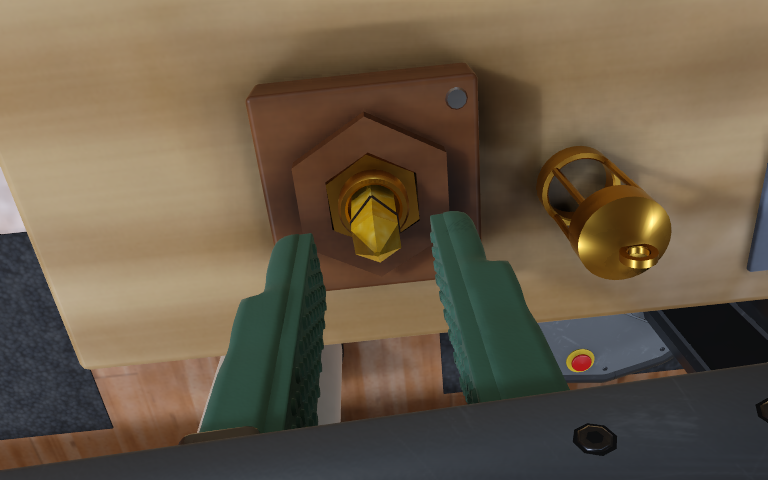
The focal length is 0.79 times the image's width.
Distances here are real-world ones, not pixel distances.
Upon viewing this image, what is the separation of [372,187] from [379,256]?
30 mm

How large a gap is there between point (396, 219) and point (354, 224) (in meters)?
0.012

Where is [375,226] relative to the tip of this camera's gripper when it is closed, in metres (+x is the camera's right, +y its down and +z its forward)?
(0.000, -0.008, 0.003)

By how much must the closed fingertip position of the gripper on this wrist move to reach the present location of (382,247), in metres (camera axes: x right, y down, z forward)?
(0.002, -0.002, 0.001)

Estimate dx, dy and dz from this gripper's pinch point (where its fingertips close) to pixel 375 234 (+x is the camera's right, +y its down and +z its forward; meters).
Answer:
(0.000, -0.006, 0.002)

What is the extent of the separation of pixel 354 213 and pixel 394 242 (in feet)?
0.056

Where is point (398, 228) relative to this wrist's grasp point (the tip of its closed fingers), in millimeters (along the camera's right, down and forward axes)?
(6, -7, 7)

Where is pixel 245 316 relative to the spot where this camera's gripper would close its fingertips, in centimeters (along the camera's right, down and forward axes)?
(-2.7, 1.2, -3.8)

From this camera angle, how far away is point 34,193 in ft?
0.712

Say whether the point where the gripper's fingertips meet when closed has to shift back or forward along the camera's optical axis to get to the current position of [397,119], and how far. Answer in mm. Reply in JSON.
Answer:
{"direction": "forward", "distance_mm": 27}

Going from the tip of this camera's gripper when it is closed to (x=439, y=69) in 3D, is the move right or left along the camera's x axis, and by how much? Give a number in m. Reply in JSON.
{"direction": "right", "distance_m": 0.020}

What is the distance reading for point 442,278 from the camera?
0.471 ft

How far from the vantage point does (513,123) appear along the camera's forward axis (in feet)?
0.700

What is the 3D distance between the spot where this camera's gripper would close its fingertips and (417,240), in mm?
42

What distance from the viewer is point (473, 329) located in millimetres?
112

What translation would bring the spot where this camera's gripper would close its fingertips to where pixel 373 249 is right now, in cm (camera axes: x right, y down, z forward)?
(-0.1, -0.2, 0.1)

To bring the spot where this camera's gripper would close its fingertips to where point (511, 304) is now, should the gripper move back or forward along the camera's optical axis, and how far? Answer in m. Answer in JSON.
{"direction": "back", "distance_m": 0.047}

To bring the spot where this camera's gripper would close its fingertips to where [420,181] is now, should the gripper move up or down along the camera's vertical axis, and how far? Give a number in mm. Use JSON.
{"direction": "up", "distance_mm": 23}

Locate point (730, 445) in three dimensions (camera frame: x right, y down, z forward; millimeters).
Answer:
(37, 22, 65)

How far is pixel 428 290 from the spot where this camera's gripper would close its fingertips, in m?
0.083
